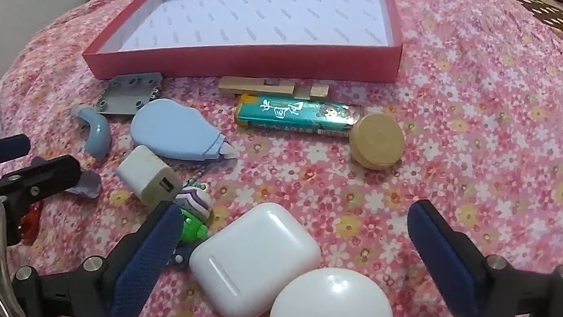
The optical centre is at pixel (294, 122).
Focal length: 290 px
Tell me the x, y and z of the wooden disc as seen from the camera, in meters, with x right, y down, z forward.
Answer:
0.043, 0.008, 0.150
